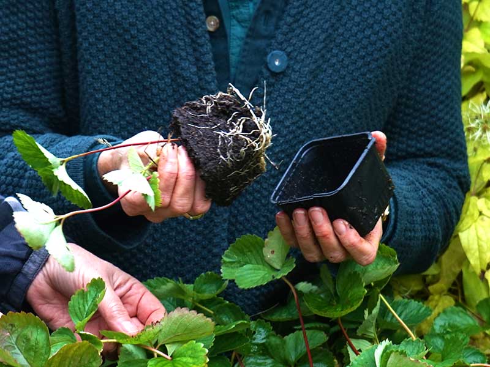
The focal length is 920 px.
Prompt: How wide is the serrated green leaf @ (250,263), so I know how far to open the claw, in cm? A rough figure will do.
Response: 6

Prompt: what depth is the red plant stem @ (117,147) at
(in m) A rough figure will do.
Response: 0.72

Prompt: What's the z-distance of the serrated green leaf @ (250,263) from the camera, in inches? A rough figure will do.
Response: 31

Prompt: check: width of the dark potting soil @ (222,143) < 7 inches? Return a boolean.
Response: True

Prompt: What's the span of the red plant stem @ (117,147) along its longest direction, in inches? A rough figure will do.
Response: 3

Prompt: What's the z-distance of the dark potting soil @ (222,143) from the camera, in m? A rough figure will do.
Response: 0.73

